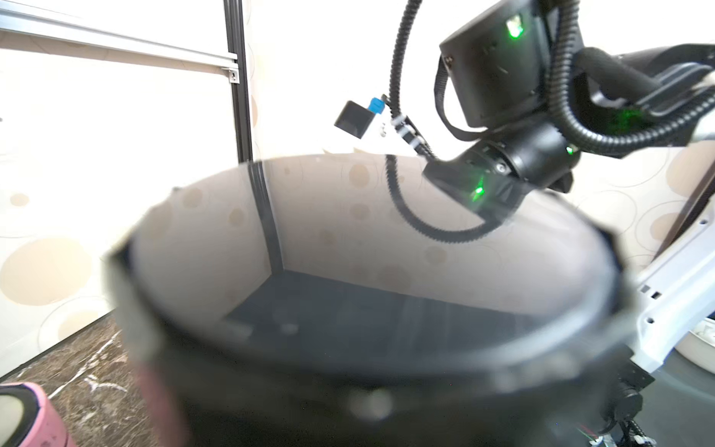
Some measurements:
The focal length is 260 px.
The spot at pixel (x=468, y=158) lies at roughly 19.6 centimetres from the camera.
From where the picture was taken, the spot at pixel (x=147, y=33) is about 43.5 centimetres away.
As for the spot at pixel (x=341, y=118) and the spot at pixel (x=65, y=387), the farther away is the spot at pixel (x=65, y=387).
Measured from the camera, the farther of the spot at pixel (x=89, y=438) and the spot at pixel (x=62, y=351) is the spot at pixel (x=62, y=351).
The picture puts the spot at pixel (x=84, y=95) at a depth of 40.3 centimetres.
The real-world distance between the spot at pixel (x=341, y=118) and the spot at pixel (x=84, y=95) is approximately 47.1 centimetres.
